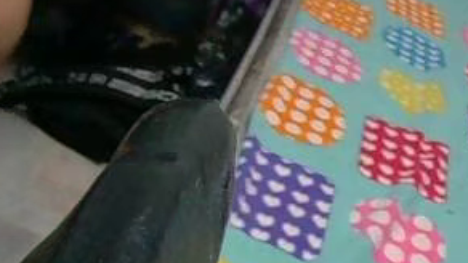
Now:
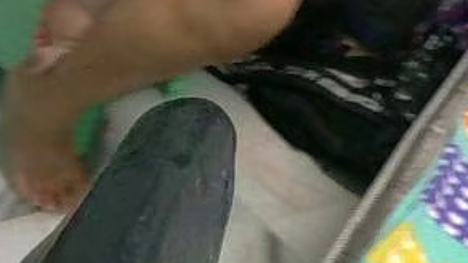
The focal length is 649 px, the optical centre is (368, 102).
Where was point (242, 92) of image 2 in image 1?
[22, 113]
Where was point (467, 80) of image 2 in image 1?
[261, 58]
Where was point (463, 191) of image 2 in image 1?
[270, 185]
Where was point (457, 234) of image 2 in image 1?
[268, 237]
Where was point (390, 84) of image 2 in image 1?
[188, 71]
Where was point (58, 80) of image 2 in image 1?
out of view
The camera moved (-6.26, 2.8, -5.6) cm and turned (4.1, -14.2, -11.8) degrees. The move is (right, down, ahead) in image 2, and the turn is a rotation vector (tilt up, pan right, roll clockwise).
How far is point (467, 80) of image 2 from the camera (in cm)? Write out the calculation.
In image 1: (261, 58)
Lens distortion: small
Corrected for the turn = (261, 58) rotated by (-4.1, 14.2, 11.8) degrees = (428, 100)
Disparity in x = 428 − 467 = -39 px
Pixels from centre = 428 − 368 = 60 px
Depth = (focal length × move right − pixels from centre × move ahead) / disparity = (649 × (-6.26) − 60 × (-5.6)) / (-39) = (-4062.74 − (-336)) / (-39) = -3726.74 / (-39) = 95.6 cm
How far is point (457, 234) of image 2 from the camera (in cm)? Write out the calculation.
In image 1: (268, 237)
Lens distortion: small
Corrected for the turn = (268, 237) rotated by (-4.1, 14.2, 11.8) degrees = (398, 277)
Disparity in x = 398 − 457 = -59 px
Pixels from centre = 398 − 368 = 30 px
Depth = (focal length × move right − pixels from centre × move ahead) / disparity = (649 × (-6.26) − 30 × (-5.6)) / (-59) = (-4062.74 − (-168)) / (-59) = -3894.74 / (-59) = 66.0 cm
